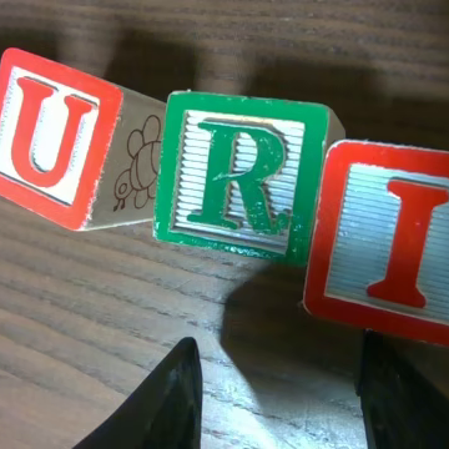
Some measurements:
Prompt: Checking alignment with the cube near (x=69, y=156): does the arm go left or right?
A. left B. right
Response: A

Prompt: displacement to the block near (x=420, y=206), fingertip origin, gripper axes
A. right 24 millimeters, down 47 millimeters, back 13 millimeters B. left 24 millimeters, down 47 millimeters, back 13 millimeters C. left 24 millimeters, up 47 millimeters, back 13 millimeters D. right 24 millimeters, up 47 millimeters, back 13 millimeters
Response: D

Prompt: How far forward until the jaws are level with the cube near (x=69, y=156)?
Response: 6 millimeters

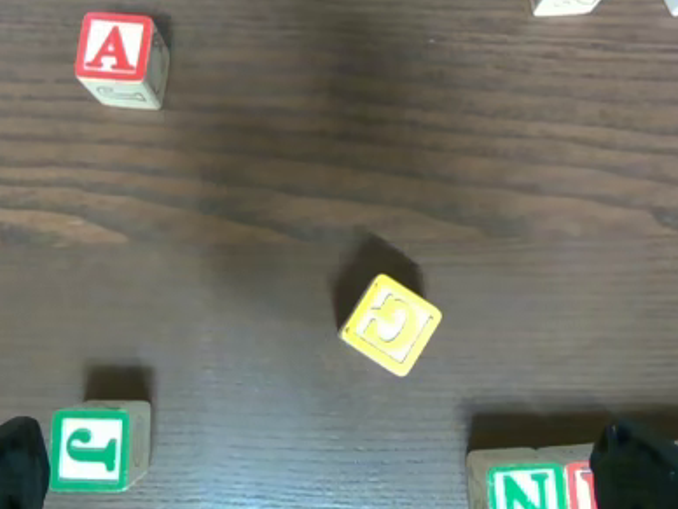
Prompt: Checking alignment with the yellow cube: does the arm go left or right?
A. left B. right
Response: B

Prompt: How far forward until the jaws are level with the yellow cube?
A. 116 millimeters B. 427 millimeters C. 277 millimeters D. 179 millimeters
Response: A

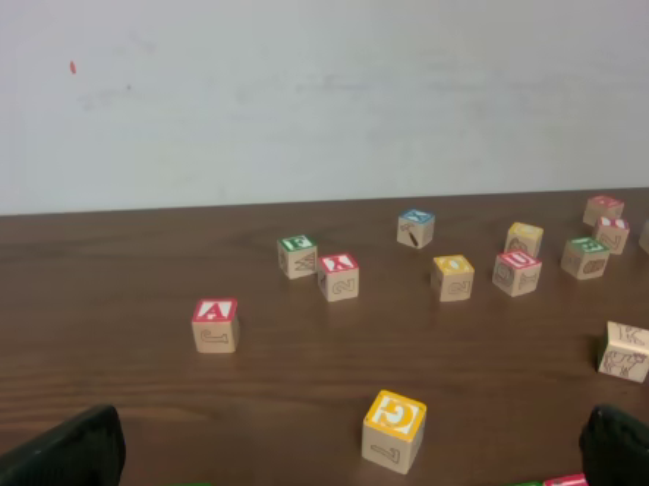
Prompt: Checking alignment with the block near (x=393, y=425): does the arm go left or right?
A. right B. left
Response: A

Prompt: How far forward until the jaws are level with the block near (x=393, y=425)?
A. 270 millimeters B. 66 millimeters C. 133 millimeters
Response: C

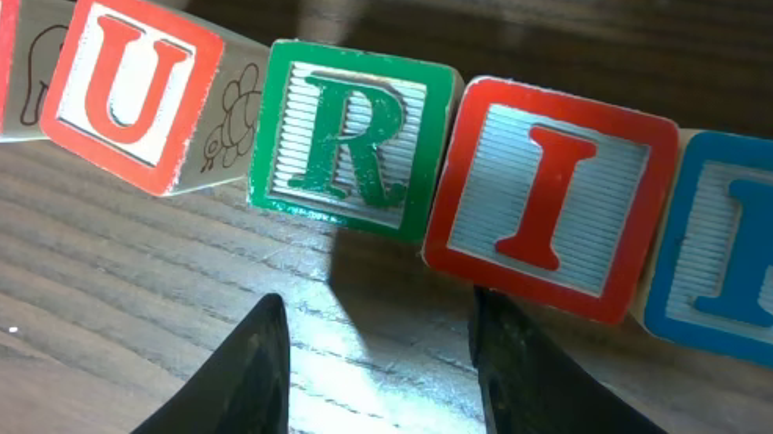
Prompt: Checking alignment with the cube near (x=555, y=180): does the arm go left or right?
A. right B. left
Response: A

